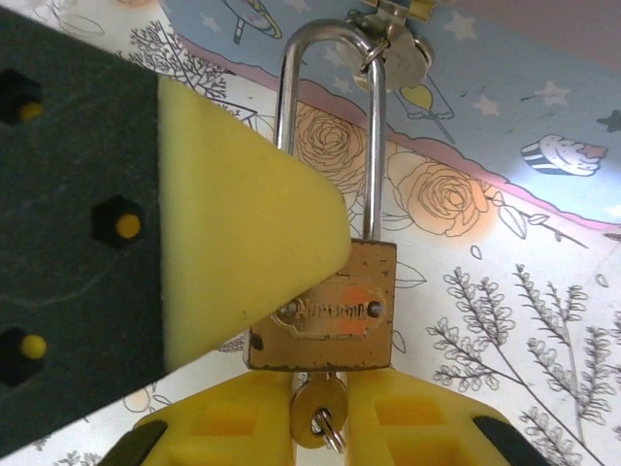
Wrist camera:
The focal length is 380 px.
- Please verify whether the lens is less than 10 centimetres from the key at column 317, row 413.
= Yep
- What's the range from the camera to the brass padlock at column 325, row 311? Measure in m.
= 0.070
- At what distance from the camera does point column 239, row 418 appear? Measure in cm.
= 7.1
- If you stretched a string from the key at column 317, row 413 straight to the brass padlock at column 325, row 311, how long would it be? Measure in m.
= 0.022
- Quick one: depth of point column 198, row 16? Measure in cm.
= 11.7
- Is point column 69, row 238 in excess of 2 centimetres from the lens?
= Yep
